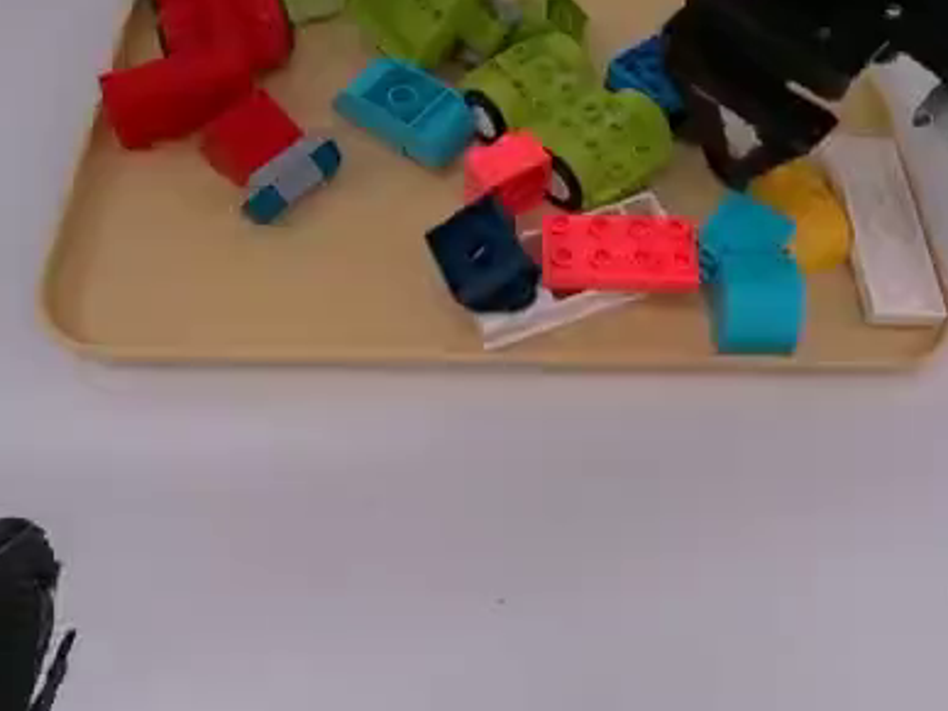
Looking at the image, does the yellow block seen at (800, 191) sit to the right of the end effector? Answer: Yes
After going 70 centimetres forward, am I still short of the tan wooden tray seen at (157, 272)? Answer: No
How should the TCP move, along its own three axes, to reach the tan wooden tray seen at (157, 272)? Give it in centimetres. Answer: Move the gripper 14.8 centimetres left, 12.3 centimetres down and 28.0 centimetres forward.
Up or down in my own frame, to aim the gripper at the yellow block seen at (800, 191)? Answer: In the end effector's frame, the vertical direction toward the yellow block seen at (800, 191) is down.
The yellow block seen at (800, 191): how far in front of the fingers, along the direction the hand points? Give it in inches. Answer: Approximately 12.4 inches.
